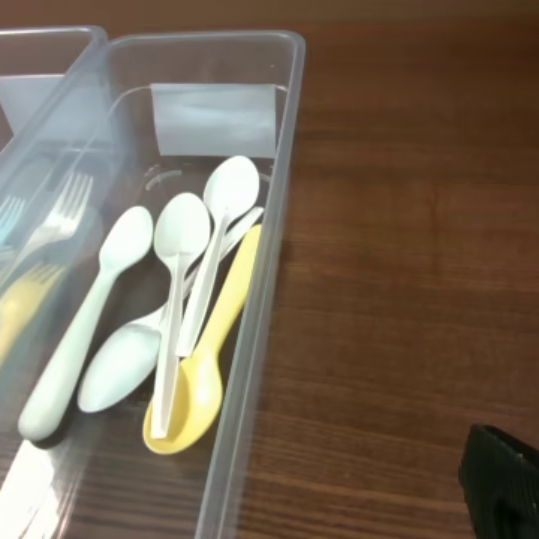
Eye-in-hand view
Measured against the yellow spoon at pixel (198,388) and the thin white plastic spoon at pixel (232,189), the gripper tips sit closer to the yellow spoon.
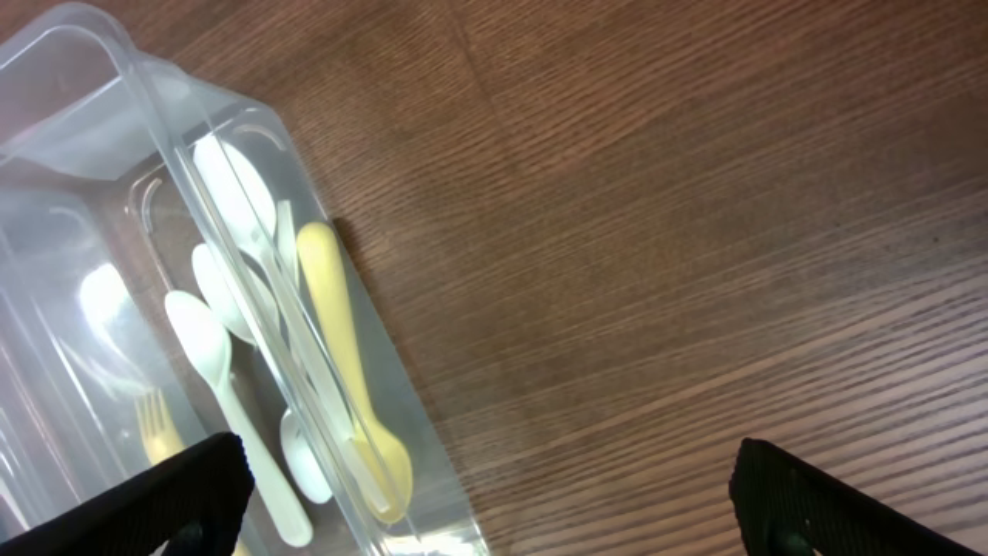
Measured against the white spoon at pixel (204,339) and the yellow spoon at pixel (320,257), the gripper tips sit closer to the yellow spoon.
